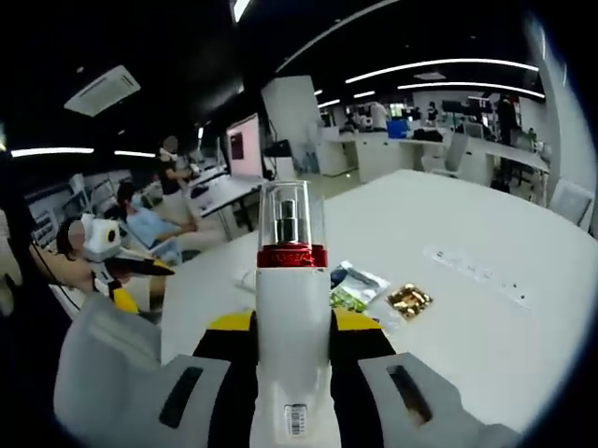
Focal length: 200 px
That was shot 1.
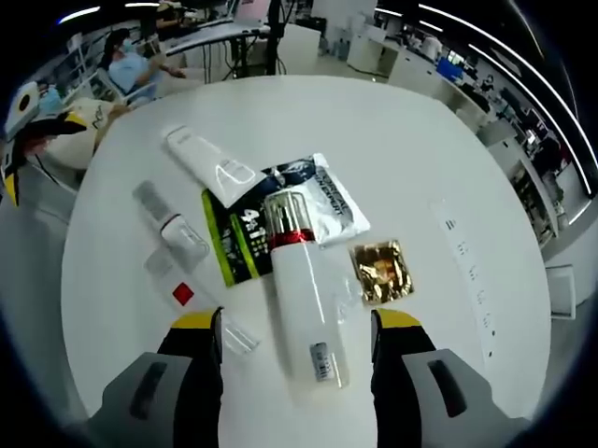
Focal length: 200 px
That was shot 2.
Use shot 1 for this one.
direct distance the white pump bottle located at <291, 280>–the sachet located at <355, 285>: 11.4 in
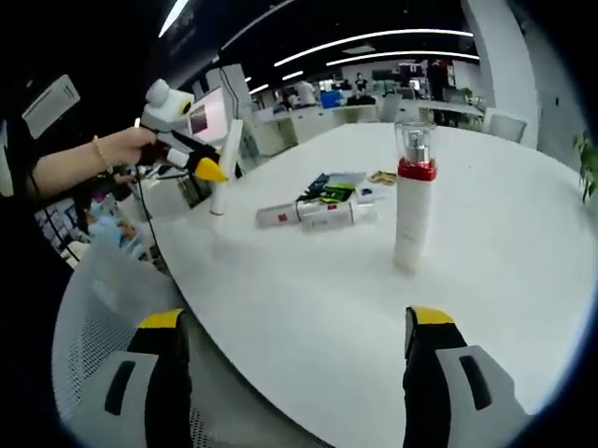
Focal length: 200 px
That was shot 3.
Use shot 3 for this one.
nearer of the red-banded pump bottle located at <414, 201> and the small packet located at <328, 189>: the red-banded pump bottle
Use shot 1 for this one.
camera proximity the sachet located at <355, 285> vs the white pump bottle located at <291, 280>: the white pump bottle
